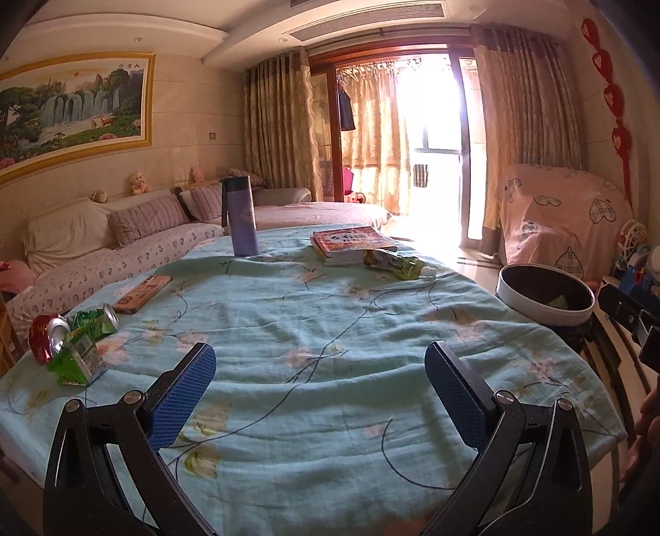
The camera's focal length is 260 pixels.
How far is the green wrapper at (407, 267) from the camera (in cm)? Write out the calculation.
Real size ≈ 13.8 cm
Opposite edges: (363, 258), (435, 274)
Size in pixels = √((435 − 363)² + (274 − 258)²) = 74 px
Depth = focal length × real size / size in pixels = 260 × 13.8 / 74 = 48.5 cm
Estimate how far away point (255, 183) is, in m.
2.733
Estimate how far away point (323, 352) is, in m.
0.270
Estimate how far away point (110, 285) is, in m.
0.488
